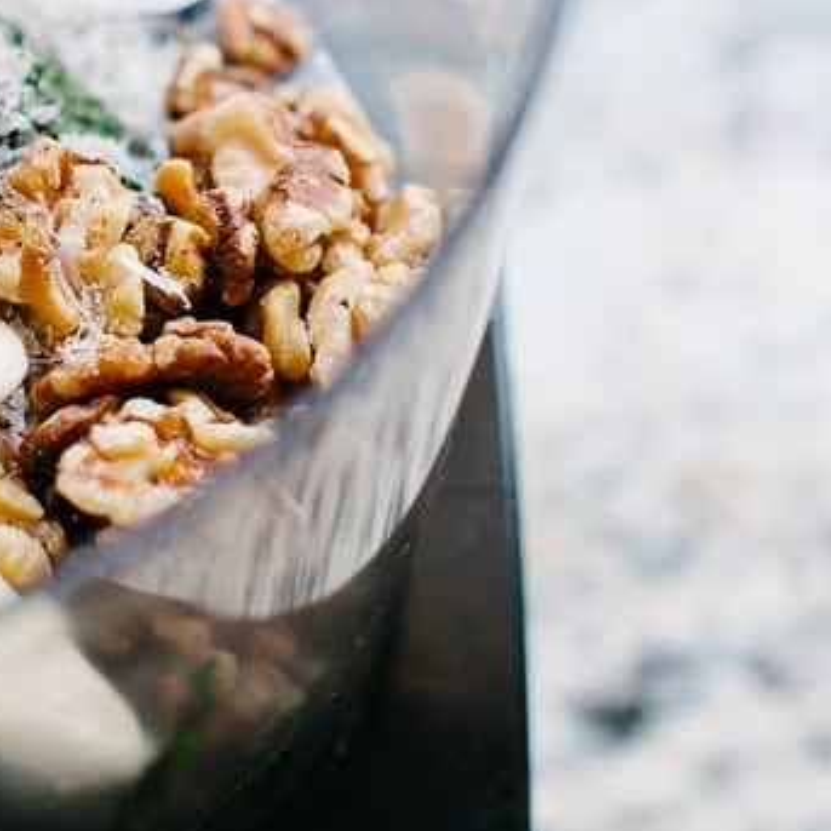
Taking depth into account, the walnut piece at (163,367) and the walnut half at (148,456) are 1.4 cm apart.
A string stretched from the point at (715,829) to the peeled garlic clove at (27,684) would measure 17.9 cm.
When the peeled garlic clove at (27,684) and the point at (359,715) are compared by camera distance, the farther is the point at (359,715).
